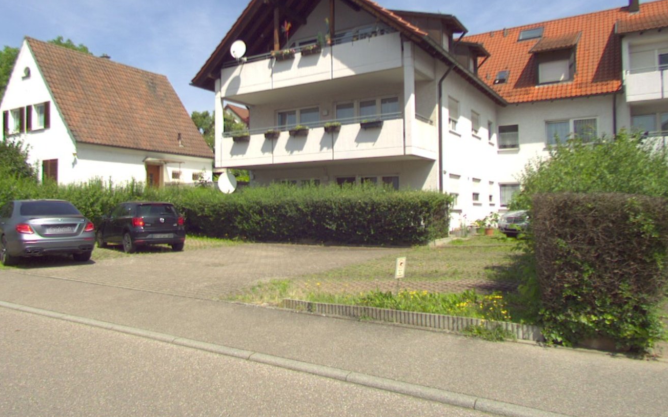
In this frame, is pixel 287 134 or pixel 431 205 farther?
pixel 287 134

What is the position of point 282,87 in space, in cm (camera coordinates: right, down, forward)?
(-189, -426, 1827)

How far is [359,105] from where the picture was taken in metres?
19.5

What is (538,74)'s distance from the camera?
26.1m

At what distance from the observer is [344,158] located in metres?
17.1

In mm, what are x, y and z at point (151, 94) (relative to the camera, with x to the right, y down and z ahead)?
(-10631, -6501, 28568)

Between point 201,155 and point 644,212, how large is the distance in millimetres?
25653

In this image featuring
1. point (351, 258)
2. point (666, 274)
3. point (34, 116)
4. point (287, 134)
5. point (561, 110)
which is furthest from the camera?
point (561, 110)

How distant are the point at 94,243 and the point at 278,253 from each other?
5.43m

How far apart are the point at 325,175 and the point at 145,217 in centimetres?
827

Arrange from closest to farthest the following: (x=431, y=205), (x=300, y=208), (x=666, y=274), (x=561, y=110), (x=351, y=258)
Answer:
1. (x=666, y=274)
2. (x=351, y=258)
3. (x=431, y=205)
4. (x=300, y=208)
5. (x=561, y=110)

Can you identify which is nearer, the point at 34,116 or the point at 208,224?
the point at 208,224

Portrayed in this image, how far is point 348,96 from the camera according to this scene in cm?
1959

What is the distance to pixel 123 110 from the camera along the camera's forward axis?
2552cm

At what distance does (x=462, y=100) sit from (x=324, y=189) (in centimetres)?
641

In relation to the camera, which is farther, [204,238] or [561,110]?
[561,110]

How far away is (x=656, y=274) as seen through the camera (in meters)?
4.72

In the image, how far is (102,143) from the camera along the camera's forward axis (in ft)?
73.1

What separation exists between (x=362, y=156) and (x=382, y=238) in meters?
2.82

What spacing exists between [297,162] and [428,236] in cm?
540

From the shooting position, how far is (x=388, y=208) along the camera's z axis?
1516cm

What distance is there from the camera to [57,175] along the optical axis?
2177cm

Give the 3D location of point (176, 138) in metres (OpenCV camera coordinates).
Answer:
(-8.77, -3.78, 27.49)
